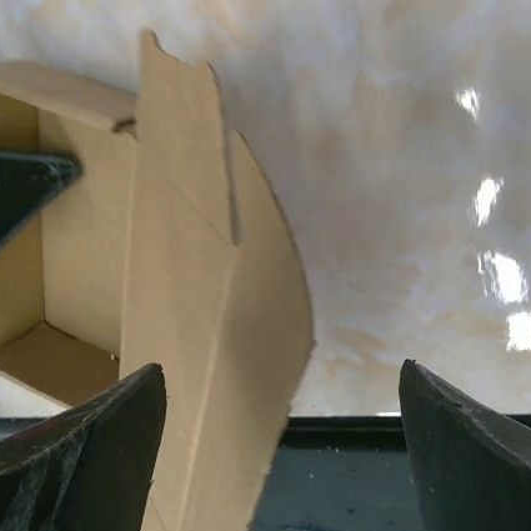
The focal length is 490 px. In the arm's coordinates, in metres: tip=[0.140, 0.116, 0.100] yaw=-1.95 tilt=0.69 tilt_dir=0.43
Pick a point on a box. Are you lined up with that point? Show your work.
Box: at (59, 292)
Where the gripper would land if lowered vertically: (392, 277)
Offset right in the picture ~ -0.227 m
Offset up in the picture ~ -0.051 m
Picture right, in the arm's axes = (cos(yaw), sin(yaw)) = (cos(-1.95), sin(-1.95)) = (-0.370, -0.929)
Picture up, in the arm's axes = (-sin(yaw), cos(yaw)) = (0.929, -0.370)
Move = offset right * picture right + offset up * picture up = -0.227 * (-0.370, -0.929) + (-0.051) * (0.929, -0.370) = (0.037, 0.230) m
Target = tip + move = (0.140, 0.116) + (0.037, 0.230) = (0.177, 0.346) m
Length of the move = sqrt(0.037**2 + 0.230**2) = 0.233 m
Lined up (within 0.02 m)? 0.233 >= 0.02, so no
